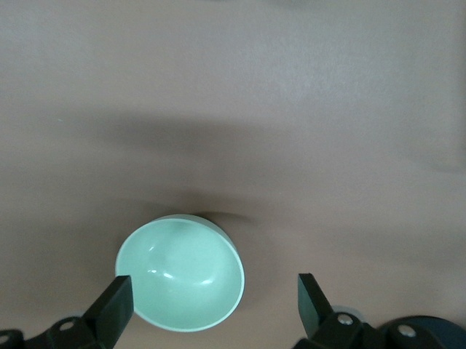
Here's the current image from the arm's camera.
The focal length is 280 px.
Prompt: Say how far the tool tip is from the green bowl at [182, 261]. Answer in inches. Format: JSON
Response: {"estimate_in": 7.4}

